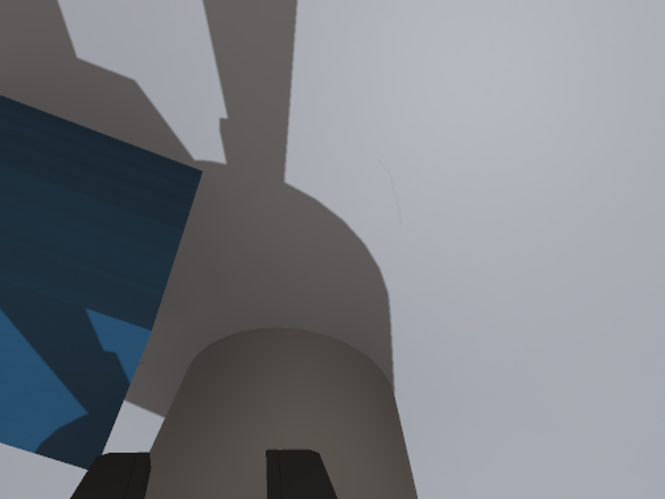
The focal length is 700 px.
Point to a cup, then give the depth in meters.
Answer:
[276,410], 0.156 meters

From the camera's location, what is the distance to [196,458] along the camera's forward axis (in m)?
0.147

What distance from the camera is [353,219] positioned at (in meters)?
0.158

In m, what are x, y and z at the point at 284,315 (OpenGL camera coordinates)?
(-0.012, -0.017, -0.179)

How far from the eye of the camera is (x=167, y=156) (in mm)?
149

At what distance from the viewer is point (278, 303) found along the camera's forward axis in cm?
17.6

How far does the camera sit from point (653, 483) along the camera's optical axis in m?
0.216

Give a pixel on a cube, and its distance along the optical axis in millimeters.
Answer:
[21, 278], 110 millimeters

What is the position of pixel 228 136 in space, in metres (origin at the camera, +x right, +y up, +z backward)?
(-0.022, 0.024, -0.146)

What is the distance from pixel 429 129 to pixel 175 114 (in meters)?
0.052

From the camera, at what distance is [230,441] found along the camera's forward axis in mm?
148

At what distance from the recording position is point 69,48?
13.4cm

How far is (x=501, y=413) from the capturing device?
0.199 metres
